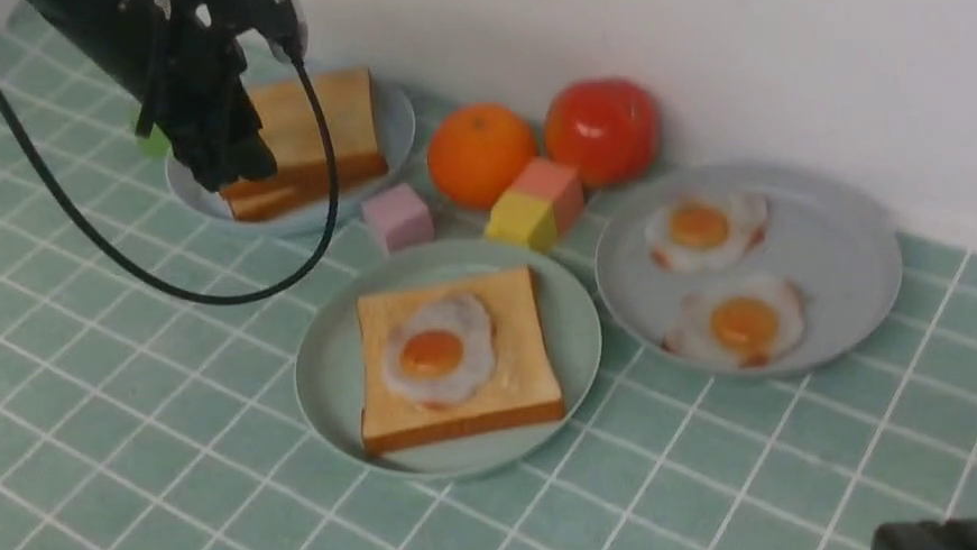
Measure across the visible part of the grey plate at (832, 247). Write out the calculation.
Real span ~ 18.6 cm
Opposite edges: (596, 270), (901, 270)
Span in pixels = 901 - 596 = 305 px
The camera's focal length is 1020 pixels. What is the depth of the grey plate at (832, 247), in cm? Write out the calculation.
Distance = focal length * real span / span in pixels = 1020 * 18.6 / 305 = 62.2 cm
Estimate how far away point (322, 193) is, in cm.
73.4
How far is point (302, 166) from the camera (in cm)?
72.3
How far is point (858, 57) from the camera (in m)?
0.59
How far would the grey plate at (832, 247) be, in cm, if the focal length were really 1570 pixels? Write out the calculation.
Distance = focal length * real span / span in pixels = 1570 * 18.6 / 305 = 95.7 cm
